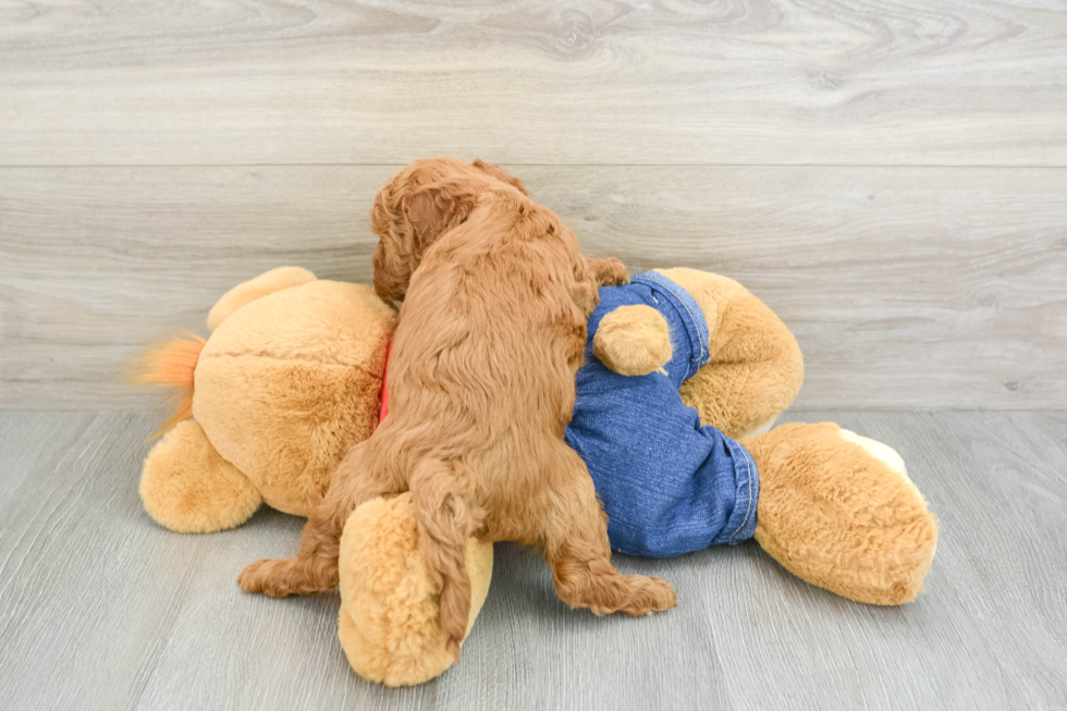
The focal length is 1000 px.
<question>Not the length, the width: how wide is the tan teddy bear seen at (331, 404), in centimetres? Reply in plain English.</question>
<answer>I'd estimate 25.6 cm.</answer>
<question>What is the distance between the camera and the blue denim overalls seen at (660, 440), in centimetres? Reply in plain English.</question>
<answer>About 63.2 cm from the camera.</answer>
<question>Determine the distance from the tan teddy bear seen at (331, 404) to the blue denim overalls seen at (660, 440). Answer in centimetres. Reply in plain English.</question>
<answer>Close to 21.3 cm.</answer>
